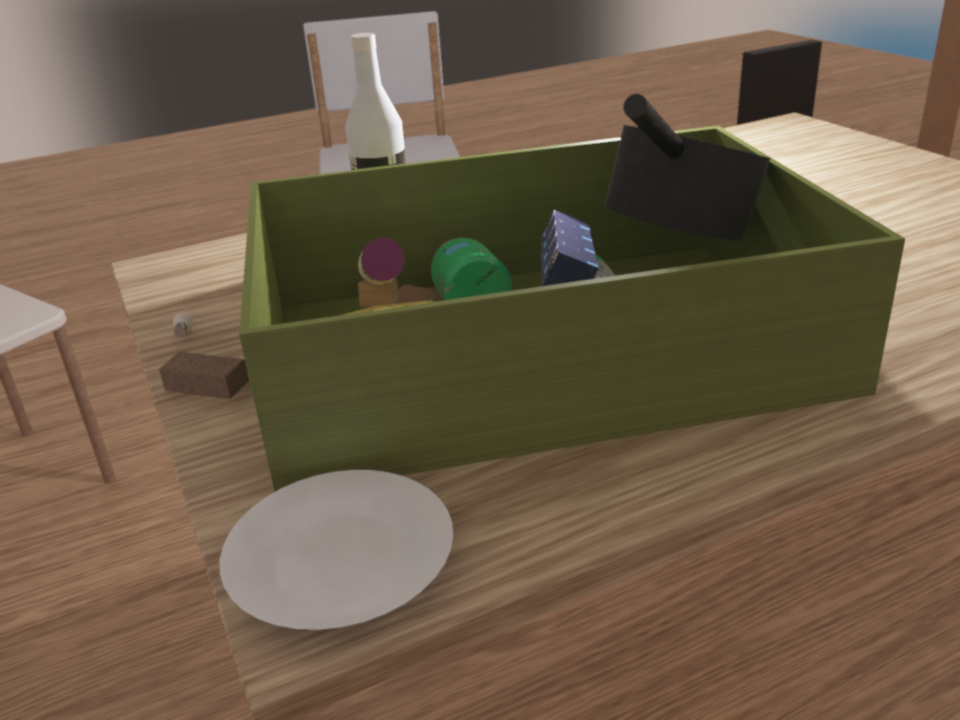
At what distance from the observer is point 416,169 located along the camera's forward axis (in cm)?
109.2

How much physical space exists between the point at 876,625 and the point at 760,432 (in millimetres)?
1015

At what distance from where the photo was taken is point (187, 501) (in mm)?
814

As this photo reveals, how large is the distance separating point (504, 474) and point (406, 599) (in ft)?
0.632

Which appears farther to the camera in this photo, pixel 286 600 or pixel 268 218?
pixel 268 218

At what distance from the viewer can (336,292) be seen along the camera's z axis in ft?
3.774

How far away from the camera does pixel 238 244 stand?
4.437 feet

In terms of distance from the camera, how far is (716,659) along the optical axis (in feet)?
5.259

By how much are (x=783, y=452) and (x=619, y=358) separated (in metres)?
0.177

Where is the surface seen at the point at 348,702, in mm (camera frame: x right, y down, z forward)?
(-233, 607, 1570)

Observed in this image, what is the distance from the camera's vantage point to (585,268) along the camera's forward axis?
2.904 feet

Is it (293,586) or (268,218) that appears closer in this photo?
(293,586)

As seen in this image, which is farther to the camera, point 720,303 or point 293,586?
point 720,303

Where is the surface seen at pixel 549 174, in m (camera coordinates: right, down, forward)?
(0.089, -0.237, 1.130)

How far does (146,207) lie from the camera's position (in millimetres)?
3923

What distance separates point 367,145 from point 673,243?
0.435 meters

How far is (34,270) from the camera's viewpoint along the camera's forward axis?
3.376 m
